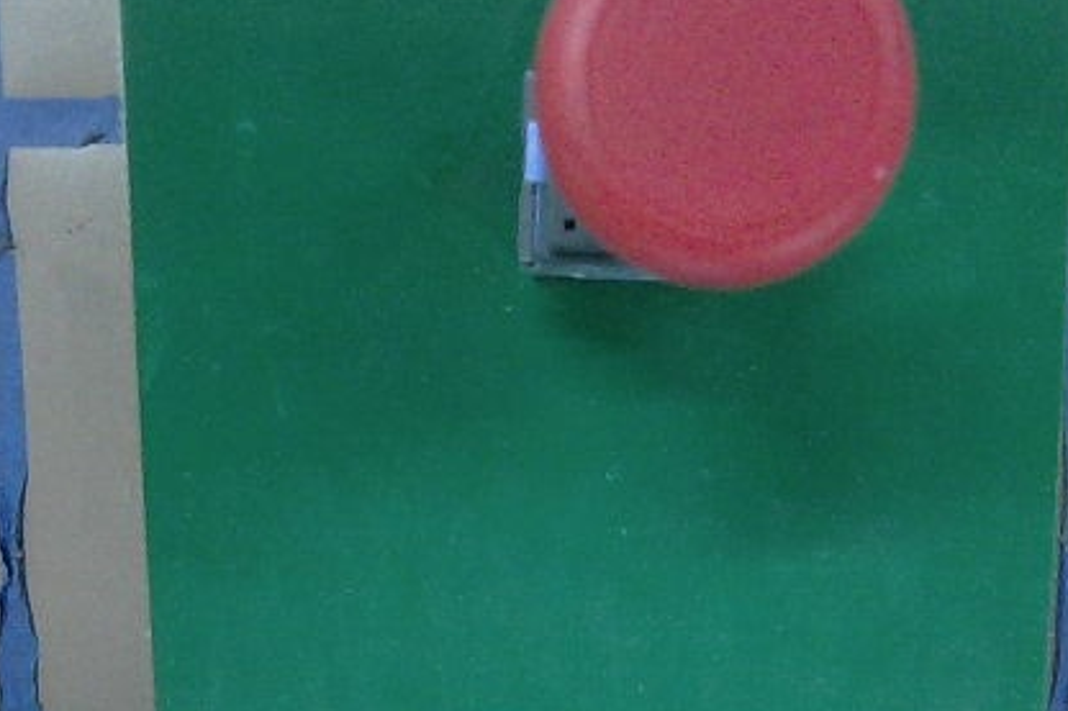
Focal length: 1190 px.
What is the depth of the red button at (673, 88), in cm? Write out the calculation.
True size ~ 4.4 cm
Edges: (530, 80), (914, 103)
Size in the image = sqrt((914 - 530)**2 + (103 - 80)**2) = 385 px
Distance from the camera = focal length * true size / size in the image = 1190 * 4.4 / 385 = 13.6 cm
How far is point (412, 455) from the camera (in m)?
0.190
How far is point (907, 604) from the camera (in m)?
0.198
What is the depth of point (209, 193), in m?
0.182
